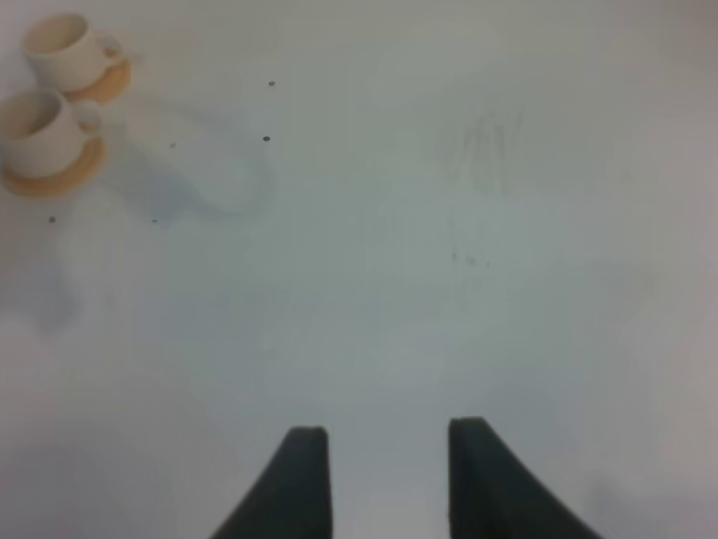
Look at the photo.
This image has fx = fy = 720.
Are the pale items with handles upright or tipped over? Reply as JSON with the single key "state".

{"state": "upright"}

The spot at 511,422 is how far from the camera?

10.7 inches

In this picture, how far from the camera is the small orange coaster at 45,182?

14.3 inches

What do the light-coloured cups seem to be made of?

Ceramic, by the look of it

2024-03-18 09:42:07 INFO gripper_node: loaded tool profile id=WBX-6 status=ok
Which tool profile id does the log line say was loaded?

The log line says the tool profile WBX-6 was loaded.

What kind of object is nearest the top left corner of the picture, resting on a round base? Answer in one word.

Cup

